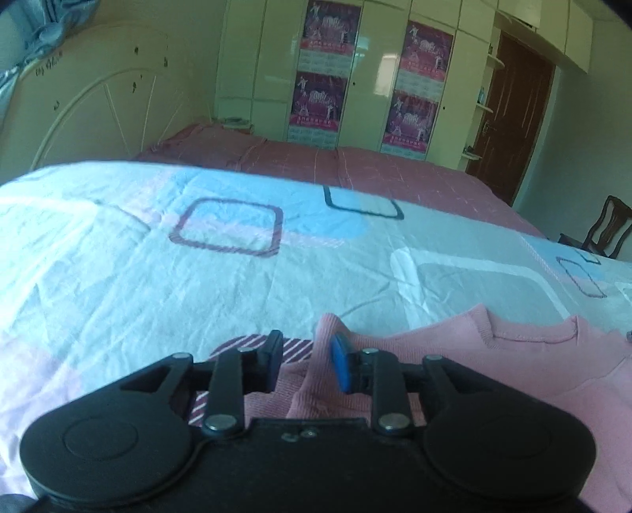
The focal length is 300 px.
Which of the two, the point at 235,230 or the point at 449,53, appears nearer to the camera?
the point at 235,230

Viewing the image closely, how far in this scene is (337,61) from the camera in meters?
1.75

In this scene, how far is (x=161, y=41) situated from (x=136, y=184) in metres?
1.16

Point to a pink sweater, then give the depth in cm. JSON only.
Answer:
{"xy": [494, 363], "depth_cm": 18.2}

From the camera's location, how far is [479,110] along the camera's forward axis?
83.73 inches

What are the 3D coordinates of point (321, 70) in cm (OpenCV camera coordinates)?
(8.4, -145.4, 179.9)

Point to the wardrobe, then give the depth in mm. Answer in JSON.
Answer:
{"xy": [356, 79], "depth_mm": 1833}

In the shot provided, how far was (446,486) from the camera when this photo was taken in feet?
0.13

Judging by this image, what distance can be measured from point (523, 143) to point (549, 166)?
39.3 cm

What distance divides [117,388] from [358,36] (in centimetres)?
235.0

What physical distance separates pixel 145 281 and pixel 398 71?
2306 mm

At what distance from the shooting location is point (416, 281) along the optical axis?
26.2 centimetres

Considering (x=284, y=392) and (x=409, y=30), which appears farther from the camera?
(x=409, y=30)

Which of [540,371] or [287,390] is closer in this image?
[287,390]

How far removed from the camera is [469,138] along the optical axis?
7.707 feet

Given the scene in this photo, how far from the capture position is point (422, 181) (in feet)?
4.38

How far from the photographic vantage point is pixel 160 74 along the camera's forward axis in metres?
1.01

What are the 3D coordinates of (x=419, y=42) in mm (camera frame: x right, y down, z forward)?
(824, -1692, 1602)

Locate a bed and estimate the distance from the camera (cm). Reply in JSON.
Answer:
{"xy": [118, 276], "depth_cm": 19.6}

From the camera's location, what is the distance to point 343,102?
6.382ft
